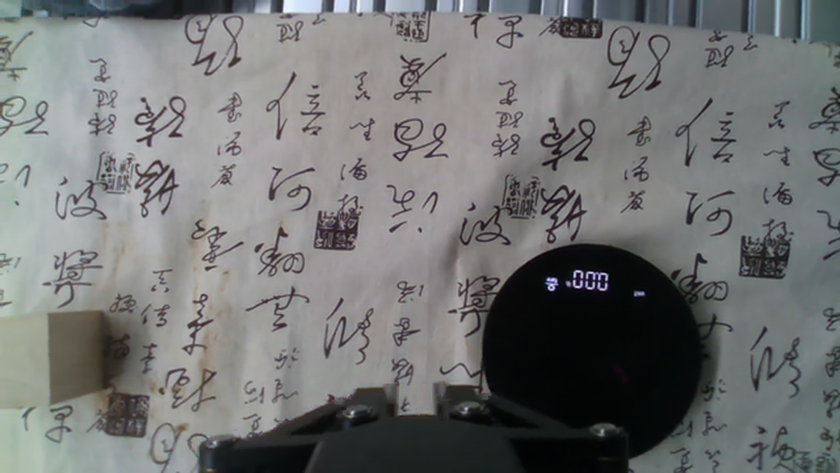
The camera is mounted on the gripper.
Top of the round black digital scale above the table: 19 millimetres
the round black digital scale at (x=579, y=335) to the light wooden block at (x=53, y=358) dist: 346 millimetres
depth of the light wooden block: 384 millimetres
